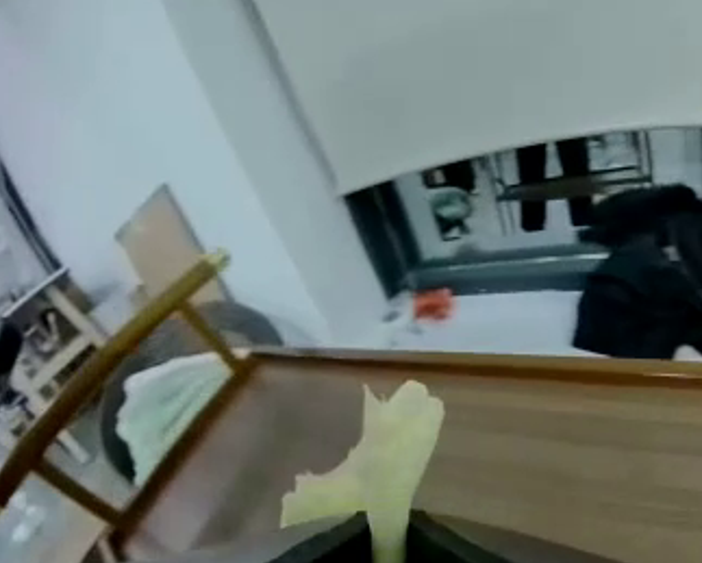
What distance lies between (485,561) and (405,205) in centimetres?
111.6

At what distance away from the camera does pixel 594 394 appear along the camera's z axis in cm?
16.2

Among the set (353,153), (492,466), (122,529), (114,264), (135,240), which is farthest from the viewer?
(114,264)

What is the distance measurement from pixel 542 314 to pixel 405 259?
50.0cm

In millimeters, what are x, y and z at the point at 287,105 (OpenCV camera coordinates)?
(-155, -428, 783)

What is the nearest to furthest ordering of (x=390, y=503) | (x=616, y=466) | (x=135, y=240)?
(x=390, y=503) < (x=616, y=466) < (x=135, y=240)

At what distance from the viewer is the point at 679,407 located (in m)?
0.12

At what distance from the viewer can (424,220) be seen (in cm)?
121.6

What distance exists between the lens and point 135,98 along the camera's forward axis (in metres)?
0.76

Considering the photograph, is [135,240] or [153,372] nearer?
[153,372]

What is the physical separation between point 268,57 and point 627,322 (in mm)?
948

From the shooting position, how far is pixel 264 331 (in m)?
0.82

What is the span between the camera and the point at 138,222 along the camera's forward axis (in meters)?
1.09

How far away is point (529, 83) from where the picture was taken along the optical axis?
0.50m

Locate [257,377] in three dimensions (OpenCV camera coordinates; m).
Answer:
(-0.114, 0.111, 0.379)

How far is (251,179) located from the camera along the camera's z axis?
2.285ft

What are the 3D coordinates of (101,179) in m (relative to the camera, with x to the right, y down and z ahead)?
(-0.932, -0.418, 1.114)

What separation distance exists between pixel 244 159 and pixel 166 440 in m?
0.62

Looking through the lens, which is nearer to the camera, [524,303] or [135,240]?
[524,303]

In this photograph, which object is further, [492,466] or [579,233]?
[579,233]

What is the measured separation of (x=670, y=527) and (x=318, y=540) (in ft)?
0.53

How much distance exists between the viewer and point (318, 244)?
820 mm

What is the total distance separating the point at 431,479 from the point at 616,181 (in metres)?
1.60
